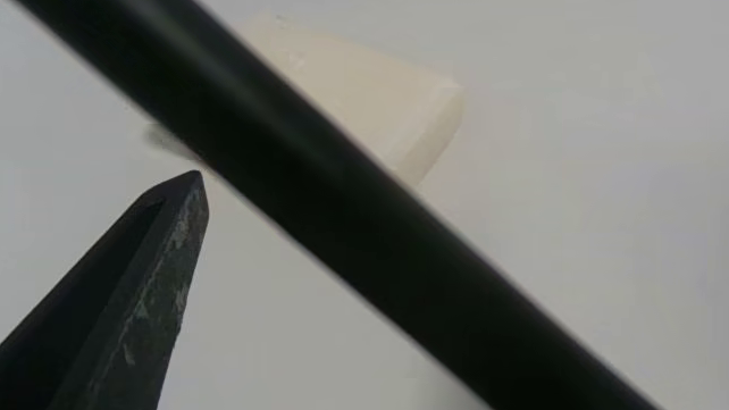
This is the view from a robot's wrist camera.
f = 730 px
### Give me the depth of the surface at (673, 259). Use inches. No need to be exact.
9 inches

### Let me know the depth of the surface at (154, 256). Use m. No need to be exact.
0.10 metres

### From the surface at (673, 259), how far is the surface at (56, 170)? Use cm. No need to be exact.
21 centimetres

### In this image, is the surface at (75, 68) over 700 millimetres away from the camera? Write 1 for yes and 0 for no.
0

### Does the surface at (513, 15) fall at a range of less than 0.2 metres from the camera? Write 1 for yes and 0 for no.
0

